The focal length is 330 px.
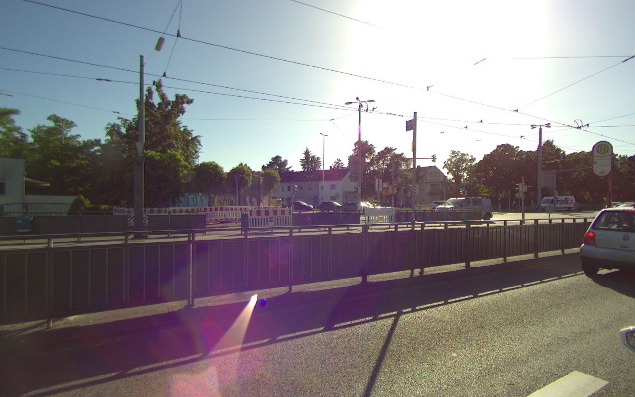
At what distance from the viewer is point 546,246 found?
8.88 metres

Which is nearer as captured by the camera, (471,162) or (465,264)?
(465,264)

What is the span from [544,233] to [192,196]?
20.6 metres

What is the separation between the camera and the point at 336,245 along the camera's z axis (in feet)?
17.7

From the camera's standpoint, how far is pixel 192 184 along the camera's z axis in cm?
2295

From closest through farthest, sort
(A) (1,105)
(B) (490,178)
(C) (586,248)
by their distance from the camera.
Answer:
(C) (586,248)
(A) (1,105)
(B) (490,178)

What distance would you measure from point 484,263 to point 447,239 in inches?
44.2

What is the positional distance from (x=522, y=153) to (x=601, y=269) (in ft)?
221

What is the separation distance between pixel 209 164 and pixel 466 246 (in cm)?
1975

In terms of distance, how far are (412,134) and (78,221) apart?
1143 centimetres

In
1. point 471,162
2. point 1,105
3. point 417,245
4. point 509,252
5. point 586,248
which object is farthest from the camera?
point 471,162

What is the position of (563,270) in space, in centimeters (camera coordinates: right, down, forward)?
(528, 145, 707)

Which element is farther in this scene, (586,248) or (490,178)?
(490,178)

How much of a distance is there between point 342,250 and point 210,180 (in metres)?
19.7

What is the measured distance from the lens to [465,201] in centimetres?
2523

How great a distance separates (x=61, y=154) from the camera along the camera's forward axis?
3650 centimetres

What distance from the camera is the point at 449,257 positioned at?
683cm

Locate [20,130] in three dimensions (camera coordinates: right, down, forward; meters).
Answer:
(-39.65, -8.89, 43.05)

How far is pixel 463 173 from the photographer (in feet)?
243

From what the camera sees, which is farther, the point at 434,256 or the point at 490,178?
the point at 490,178

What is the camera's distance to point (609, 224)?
7437 millimetres

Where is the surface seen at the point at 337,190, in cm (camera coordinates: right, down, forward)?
(418, -248, 7971)

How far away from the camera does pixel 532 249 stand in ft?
28.1
